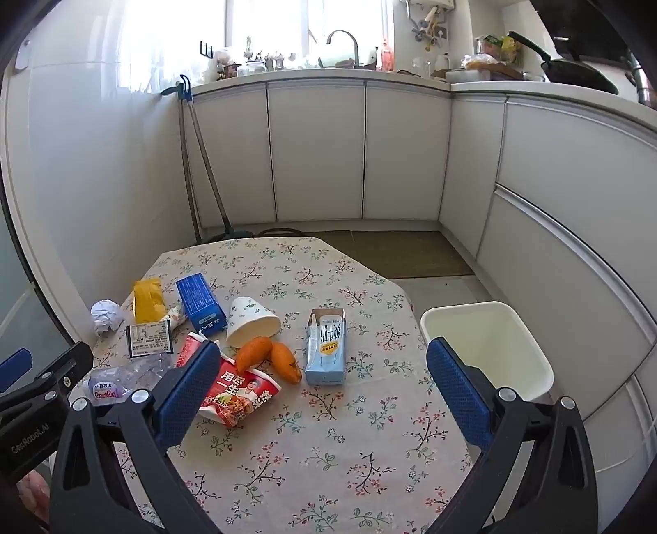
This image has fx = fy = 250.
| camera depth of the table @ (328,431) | 10.3 in |
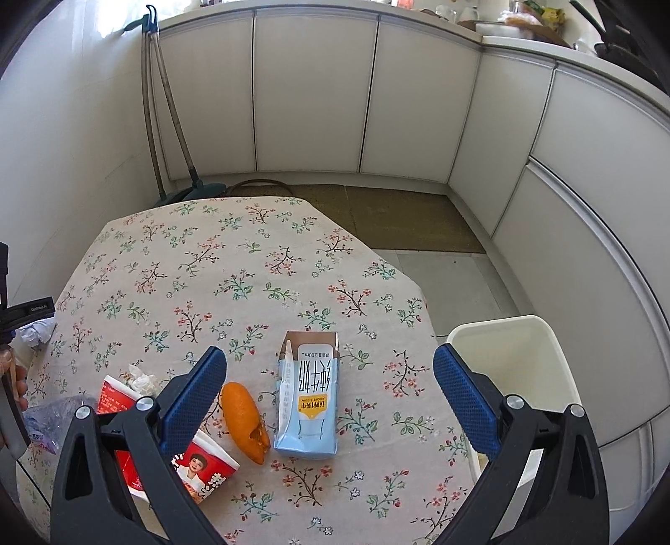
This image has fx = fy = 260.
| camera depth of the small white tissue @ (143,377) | 7.9 in |
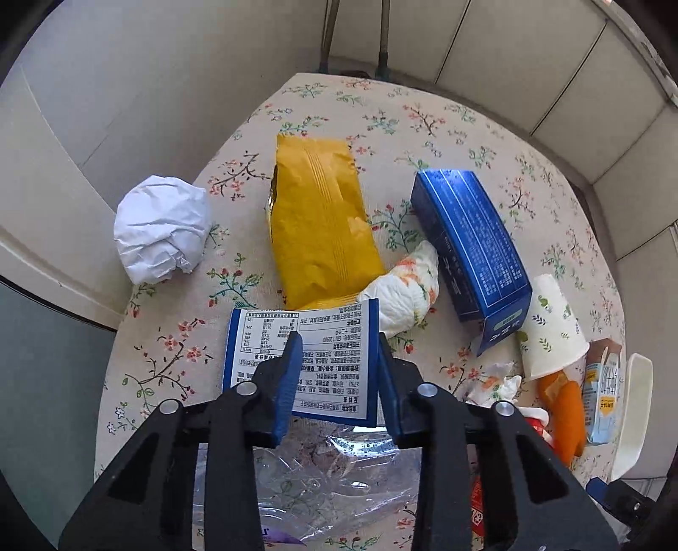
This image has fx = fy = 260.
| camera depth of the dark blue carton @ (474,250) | 6.1 in |
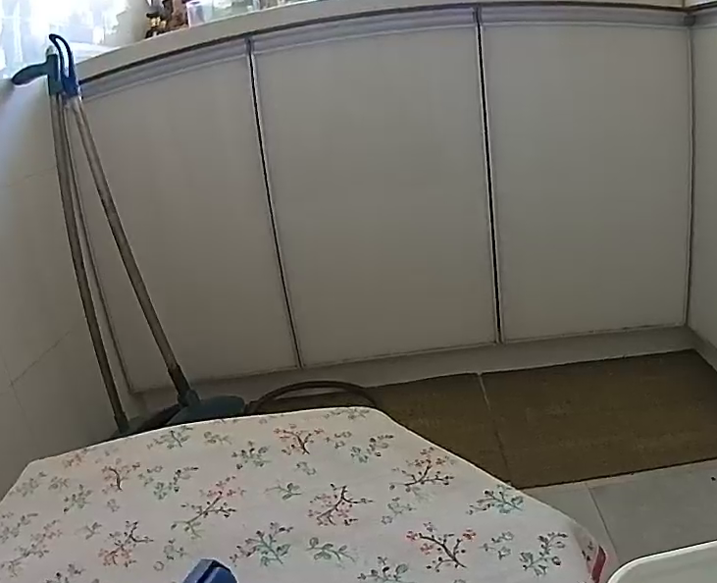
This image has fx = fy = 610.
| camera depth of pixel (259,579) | 16.8 in |
